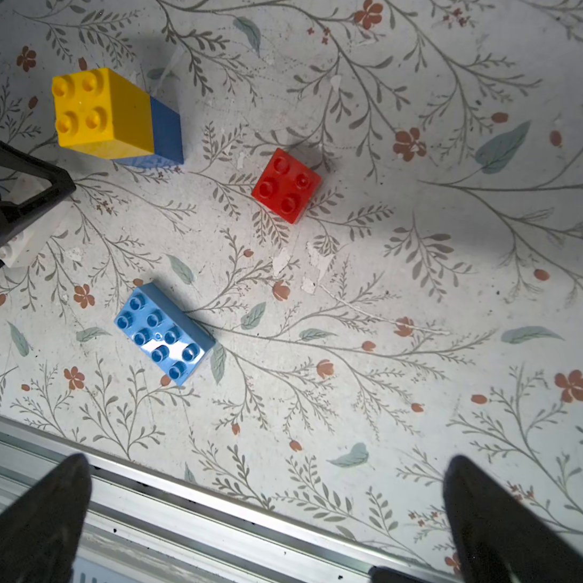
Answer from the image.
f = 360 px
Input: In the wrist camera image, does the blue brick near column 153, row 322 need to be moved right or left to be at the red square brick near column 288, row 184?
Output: right
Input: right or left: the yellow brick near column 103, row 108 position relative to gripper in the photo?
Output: left
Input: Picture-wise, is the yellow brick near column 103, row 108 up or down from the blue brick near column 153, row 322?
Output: up
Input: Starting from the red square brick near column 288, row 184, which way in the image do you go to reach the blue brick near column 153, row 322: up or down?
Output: down
